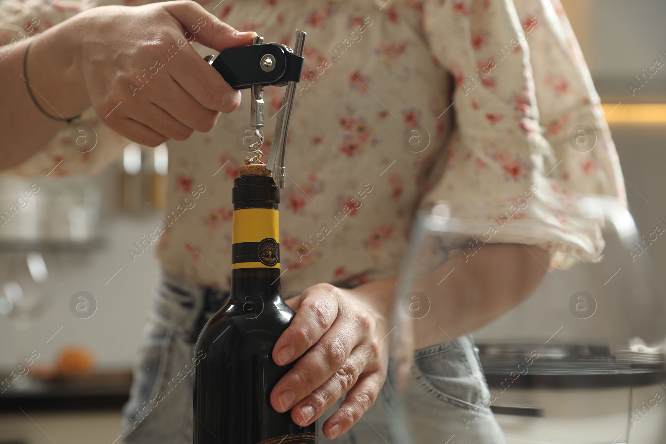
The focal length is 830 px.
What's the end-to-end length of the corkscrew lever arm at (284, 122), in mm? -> 89mm
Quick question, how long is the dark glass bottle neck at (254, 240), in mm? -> 70mm
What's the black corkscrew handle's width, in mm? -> 22mm
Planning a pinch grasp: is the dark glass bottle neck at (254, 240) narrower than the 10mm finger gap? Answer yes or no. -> No
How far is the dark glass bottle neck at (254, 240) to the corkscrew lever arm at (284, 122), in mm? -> 73mm
